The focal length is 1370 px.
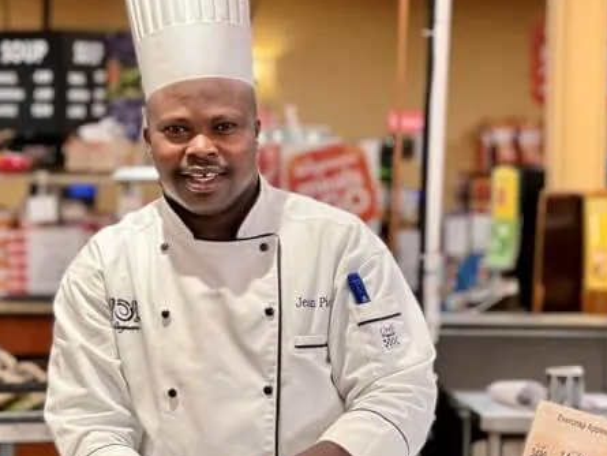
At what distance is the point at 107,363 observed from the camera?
220 cm

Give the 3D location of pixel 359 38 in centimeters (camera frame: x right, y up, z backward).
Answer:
(52, 175, -1275)

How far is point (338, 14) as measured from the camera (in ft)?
41.6

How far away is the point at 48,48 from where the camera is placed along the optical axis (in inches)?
293

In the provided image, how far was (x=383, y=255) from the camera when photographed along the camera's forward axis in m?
2.31

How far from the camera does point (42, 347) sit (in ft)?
21.1

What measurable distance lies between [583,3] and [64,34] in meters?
3.00

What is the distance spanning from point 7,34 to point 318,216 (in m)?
5.54

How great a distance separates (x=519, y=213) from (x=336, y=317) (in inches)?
127

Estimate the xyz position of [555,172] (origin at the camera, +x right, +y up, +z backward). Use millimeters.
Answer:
(1076, 235, -5870)

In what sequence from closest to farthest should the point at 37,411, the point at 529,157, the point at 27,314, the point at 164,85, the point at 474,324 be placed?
the point at 164,85 → the point at 37,411 → the point at 474,324 → the point at 27,314 → the point at 529,157

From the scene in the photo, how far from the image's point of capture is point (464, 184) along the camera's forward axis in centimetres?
1274

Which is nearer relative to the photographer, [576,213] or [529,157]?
[576,213]

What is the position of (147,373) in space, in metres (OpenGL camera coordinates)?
(-0.25, -0.24, -2.24)

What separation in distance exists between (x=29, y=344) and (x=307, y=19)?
268 inches

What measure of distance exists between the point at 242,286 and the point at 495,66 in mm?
10925

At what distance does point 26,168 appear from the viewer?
6.80m

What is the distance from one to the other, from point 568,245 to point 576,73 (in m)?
1.29

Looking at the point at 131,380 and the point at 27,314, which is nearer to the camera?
the point at 131,380

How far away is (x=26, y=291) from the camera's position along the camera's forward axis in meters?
6.62

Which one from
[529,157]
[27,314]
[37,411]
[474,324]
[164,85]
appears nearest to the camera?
[164,85]

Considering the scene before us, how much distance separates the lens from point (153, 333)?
224 cm

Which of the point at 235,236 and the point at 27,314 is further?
the point at 27,314
